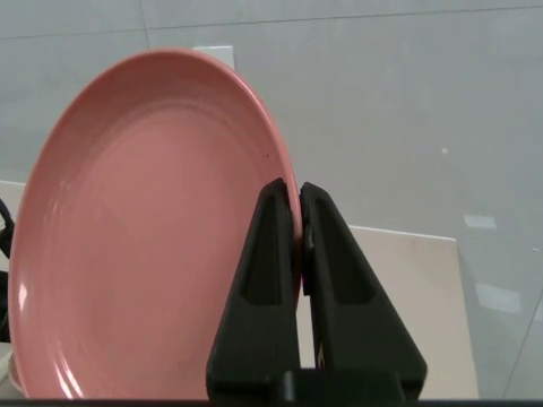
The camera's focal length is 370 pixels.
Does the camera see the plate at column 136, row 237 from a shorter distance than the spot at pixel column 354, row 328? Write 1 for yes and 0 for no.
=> 0
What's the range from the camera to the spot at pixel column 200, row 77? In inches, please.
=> 5.8 in.
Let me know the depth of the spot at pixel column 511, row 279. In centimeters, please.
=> 70.3 cm.
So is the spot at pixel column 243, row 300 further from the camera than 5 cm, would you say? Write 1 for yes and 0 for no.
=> 1
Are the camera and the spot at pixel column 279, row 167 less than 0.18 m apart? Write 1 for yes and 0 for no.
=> 1
